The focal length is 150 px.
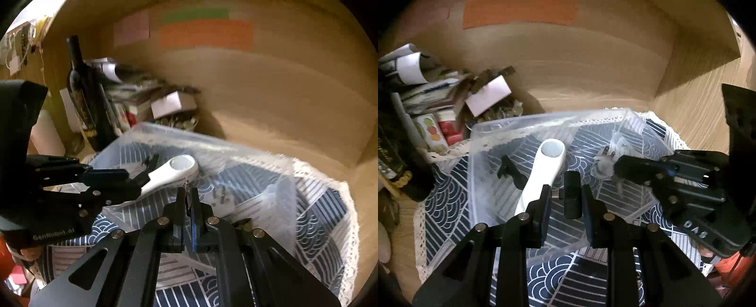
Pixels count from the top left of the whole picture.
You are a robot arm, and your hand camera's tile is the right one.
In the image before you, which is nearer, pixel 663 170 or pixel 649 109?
pixel 663 170

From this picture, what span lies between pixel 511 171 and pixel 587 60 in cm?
26.3

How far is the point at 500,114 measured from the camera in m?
0.211

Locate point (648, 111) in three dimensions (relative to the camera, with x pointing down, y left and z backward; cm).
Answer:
(-13.5, -26.8, -40.6)

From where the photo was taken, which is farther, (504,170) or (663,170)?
(504,170)

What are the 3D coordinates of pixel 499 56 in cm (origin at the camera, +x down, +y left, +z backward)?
(-17.6, 12.3, -20.0)

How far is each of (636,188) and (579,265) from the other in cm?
14.9

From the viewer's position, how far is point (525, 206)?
147mm

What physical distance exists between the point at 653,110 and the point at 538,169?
43.4 cm

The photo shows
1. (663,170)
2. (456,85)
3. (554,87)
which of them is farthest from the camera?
(554,87)

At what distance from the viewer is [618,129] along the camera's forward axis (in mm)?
279

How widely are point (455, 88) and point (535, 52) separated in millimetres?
160

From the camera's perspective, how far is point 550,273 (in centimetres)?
11.7

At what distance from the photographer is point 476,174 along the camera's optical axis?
11.7 cm

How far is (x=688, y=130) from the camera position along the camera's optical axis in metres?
0.299

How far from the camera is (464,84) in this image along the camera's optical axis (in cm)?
16.1

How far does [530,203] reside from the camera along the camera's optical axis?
0.307ft
